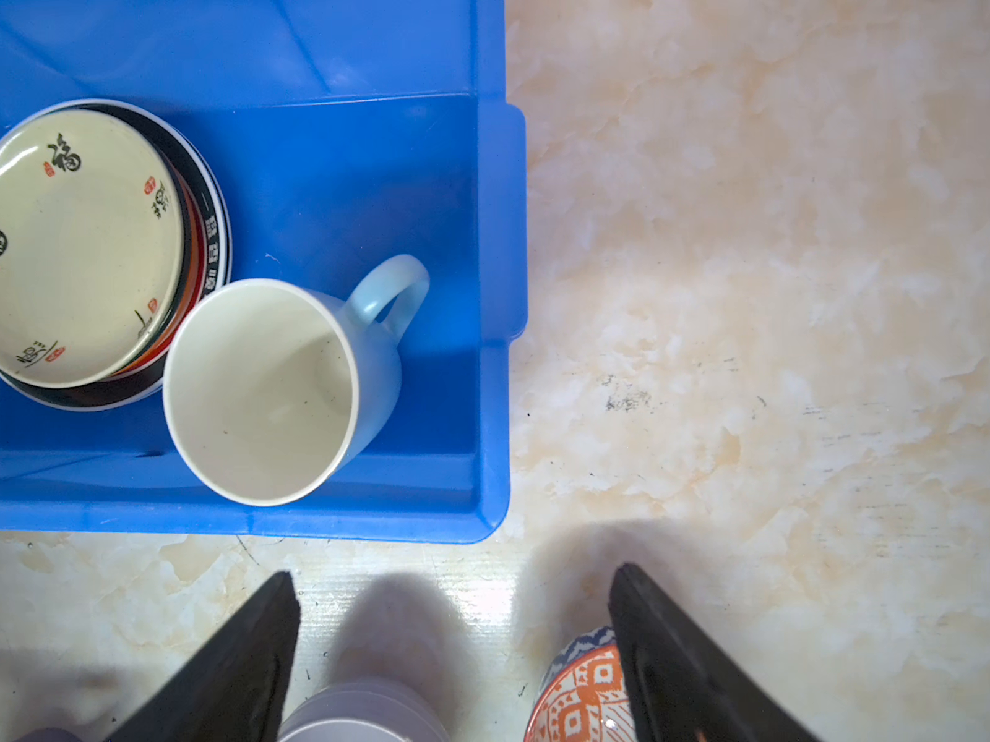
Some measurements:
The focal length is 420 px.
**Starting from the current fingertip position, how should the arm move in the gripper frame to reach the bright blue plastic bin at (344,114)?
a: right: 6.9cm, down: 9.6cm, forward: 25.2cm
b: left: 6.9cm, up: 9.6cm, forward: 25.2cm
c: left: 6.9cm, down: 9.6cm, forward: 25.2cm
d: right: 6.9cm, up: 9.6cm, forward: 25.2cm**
b

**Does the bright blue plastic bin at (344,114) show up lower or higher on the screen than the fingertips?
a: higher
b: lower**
a

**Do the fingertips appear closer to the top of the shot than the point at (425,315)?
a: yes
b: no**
b

